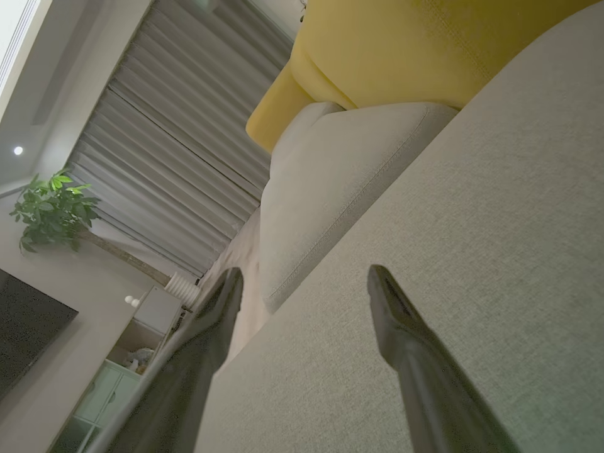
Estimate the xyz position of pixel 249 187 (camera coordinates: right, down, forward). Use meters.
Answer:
(-0.626, -0.457, 3.756)

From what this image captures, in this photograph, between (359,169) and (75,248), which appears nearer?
(359,169)

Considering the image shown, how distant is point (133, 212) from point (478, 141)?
4.100m

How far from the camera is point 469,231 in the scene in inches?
9.22

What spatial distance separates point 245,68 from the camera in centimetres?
332.7

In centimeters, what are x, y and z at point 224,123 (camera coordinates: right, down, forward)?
(-85.2, -112.3, 349.7)

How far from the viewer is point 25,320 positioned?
218.2 cm

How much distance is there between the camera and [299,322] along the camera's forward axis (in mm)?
357

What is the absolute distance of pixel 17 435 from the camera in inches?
66.02

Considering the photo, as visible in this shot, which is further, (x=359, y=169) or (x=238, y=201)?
(x=238, y=201)

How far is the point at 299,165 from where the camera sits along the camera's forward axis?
3.451 ft

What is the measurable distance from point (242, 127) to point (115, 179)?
1.605 m

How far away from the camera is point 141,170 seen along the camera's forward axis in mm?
3606

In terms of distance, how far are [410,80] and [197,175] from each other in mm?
3333

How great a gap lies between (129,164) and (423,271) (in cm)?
399.2

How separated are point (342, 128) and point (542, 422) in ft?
2.834

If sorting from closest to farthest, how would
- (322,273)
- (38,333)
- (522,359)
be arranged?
(522,359) < (322,273) < (38,333)

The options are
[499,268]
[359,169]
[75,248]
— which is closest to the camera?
[499,268]

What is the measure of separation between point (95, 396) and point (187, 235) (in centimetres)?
225.0

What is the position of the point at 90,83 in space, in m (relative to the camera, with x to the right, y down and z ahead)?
(-2.163, -1.461, 3.234)

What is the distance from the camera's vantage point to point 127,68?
10.716 ft

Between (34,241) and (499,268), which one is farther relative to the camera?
(34,241)

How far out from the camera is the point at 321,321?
31.5 cm
